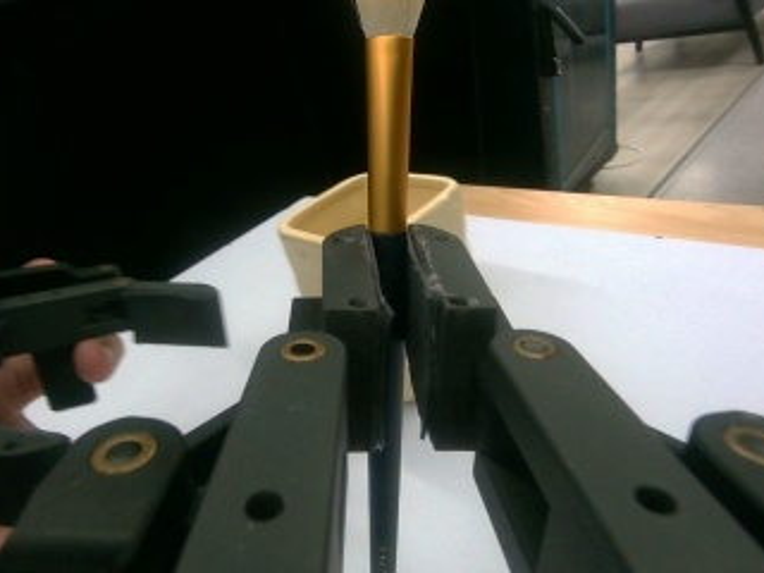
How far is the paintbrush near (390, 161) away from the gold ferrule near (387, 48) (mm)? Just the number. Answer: 19
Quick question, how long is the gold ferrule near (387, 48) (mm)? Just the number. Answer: 33
